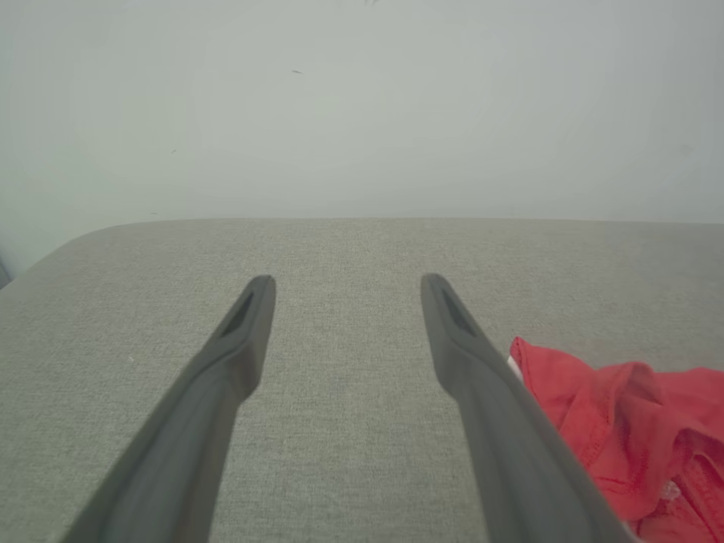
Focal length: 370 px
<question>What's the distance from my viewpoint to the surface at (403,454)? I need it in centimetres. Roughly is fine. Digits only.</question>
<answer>21</answer>
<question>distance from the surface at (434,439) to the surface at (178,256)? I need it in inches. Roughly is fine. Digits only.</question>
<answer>12</answer>
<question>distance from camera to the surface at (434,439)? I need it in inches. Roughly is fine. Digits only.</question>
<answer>9</answer>
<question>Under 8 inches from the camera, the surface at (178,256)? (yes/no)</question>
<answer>No.</answer>
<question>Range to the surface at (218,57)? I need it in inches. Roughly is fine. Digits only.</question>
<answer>21</answer>
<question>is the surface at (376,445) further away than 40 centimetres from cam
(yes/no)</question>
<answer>No.</answer>
